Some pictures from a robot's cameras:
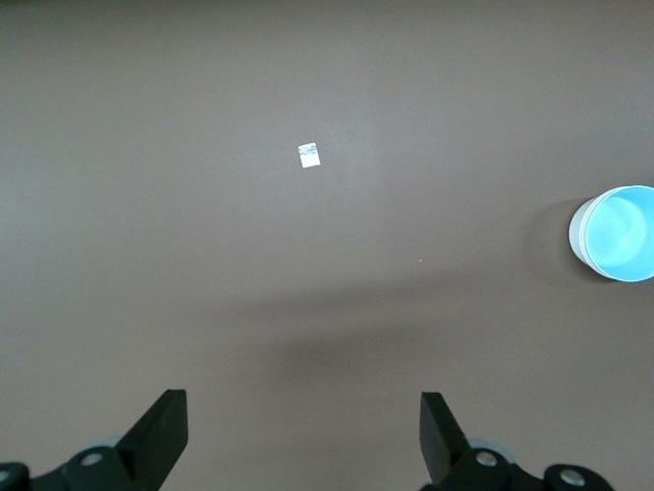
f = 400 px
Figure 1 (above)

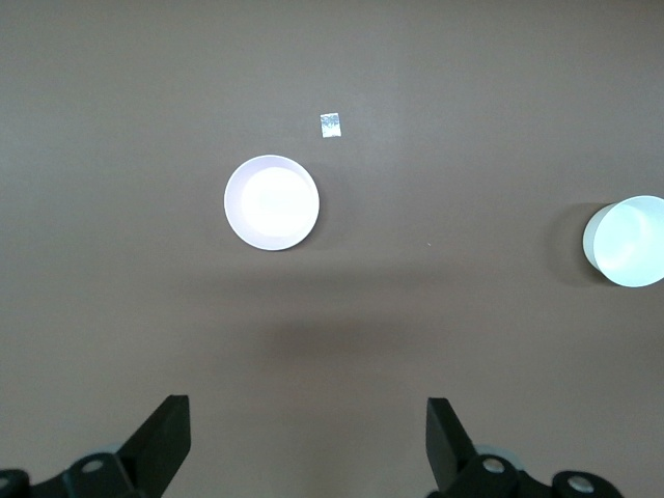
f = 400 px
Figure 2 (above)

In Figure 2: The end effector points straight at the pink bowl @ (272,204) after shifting 7.6 centimeters left and 9.6 centimeters up.
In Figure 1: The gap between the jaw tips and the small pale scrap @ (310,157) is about 41.6 centimeters.
